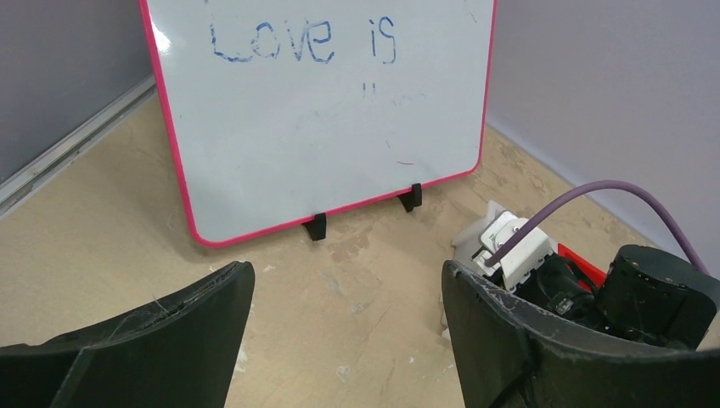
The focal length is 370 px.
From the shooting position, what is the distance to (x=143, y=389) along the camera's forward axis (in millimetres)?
74

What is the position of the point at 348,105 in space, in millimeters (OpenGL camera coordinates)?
(-18, 110, -395)

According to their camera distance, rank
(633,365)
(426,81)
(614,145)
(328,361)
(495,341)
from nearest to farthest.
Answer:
(633,365)
(495,341)
(328,361)
(426,81)
(614,145)

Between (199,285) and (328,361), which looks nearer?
(199,285)

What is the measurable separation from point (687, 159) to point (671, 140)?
0.053m

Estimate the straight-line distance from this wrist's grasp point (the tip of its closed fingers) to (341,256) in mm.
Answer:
291

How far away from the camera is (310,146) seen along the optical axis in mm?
383

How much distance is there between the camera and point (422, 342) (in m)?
0.431

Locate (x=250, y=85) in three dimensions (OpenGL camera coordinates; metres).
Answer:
(-0.104, 0.110, -0.329)

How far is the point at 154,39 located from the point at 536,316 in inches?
12.52

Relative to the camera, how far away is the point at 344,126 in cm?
39.9

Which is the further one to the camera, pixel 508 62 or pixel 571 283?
pixel 508 62

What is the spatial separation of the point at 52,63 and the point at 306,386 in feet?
1.253

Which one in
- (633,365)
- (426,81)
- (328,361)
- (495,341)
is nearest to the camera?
(633,365)

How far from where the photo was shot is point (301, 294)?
394 mm

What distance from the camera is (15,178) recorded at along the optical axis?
0.334 m

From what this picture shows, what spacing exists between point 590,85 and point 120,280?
0.721 m

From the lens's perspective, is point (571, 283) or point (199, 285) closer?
point (199, 285)

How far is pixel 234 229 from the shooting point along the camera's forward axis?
0.361 meters

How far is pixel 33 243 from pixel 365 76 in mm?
345

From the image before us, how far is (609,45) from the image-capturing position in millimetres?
558

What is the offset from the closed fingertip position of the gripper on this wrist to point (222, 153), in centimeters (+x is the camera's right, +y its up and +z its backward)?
(-12.3, 7.4, -18.4)

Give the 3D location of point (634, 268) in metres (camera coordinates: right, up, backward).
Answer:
(0.201, -0.045, -0.270)

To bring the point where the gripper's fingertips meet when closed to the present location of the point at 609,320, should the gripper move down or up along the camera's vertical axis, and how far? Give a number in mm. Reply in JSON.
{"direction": "down", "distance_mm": 65}

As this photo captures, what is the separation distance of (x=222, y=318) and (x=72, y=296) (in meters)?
0.282

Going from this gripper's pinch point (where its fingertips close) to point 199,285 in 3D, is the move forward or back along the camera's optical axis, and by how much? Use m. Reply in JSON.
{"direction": "back", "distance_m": 0.038}

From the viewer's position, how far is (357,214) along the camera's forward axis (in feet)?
1.558
